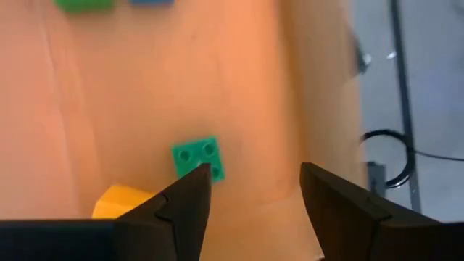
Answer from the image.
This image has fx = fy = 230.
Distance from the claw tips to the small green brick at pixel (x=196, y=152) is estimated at 5.6 cm.
